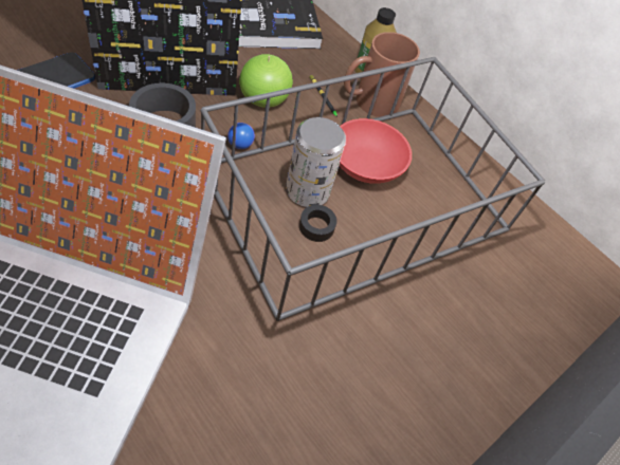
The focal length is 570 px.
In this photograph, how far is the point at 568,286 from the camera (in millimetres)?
806

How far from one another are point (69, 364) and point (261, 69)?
496 mm

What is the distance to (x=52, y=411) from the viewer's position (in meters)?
0.595

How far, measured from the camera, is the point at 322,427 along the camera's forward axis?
2.103 feet

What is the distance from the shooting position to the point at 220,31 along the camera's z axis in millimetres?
815

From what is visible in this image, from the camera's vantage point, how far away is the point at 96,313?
0.661 metres

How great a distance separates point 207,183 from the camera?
611mm

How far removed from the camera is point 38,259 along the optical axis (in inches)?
27.12

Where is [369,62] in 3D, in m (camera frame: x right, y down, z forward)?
(0.094, -0.268, 0.882)

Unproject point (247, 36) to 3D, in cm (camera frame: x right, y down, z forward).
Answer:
(-11.1, -34.5, 98.0)

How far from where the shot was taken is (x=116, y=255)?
67.3cm

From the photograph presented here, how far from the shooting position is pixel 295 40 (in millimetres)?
1006

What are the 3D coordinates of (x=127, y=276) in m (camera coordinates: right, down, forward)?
(-0.220, 0.052, 0.684)
